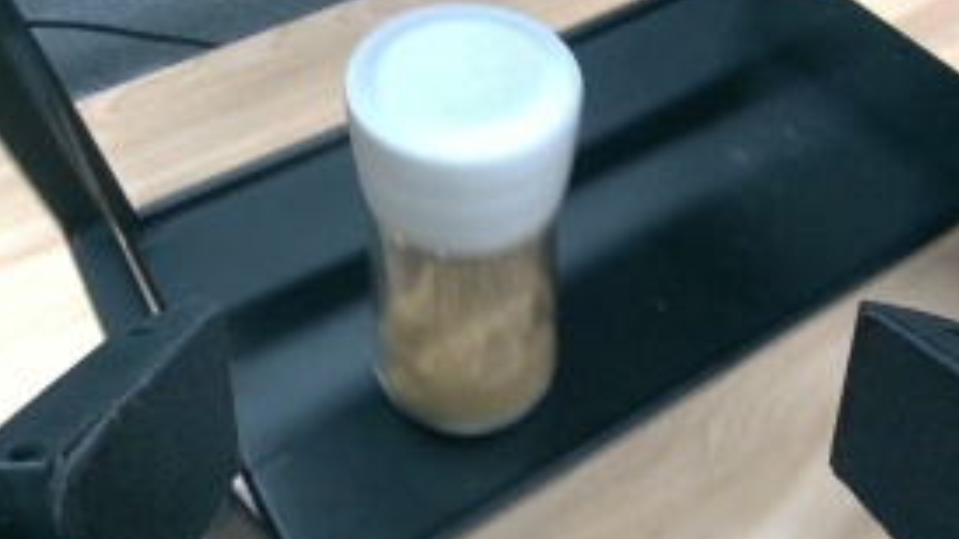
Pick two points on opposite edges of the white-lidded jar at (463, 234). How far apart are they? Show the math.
Physical size ≈ 14.8 cm
Edges: (463, 5), (463, 432)
Size in pixels = 432 − 5 = 427 px
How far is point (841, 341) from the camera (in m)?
0.32
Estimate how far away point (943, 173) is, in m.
0.37
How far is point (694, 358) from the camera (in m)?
0.31
